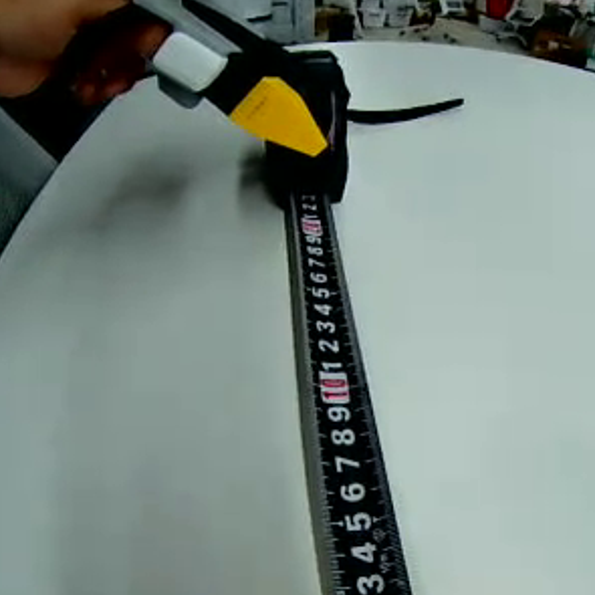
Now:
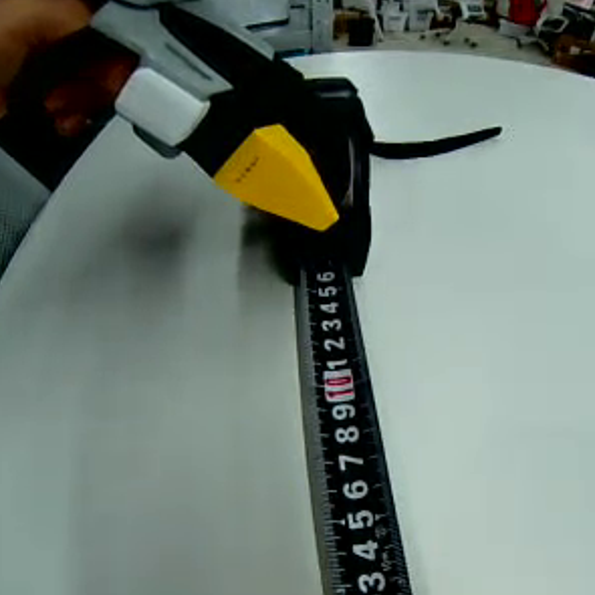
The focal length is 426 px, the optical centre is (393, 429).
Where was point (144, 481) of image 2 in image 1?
[150, 353]
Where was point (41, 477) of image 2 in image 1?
[54, 364]
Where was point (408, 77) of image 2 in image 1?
[386, 62]
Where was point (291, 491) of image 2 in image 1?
[279, 351]
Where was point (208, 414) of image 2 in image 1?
[211, 301]
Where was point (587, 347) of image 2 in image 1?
[535, 259]
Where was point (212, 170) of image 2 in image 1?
[228, 110]
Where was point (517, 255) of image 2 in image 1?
[475, 193]
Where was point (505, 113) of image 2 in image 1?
[474, 92]
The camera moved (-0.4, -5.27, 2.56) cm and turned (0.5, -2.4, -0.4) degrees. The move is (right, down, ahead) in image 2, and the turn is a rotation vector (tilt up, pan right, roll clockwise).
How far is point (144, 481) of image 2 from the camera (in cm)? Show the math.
In image 1: (150, 353)
Lens distortion: too large to triangulate
Depth by eye ≈ 14.3 cm
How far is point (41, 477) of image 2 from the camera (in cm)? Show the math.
In image 1: (54, 364)
Lens distortion: too large to triangulate
Depth by eye ≈ 13.9 cm
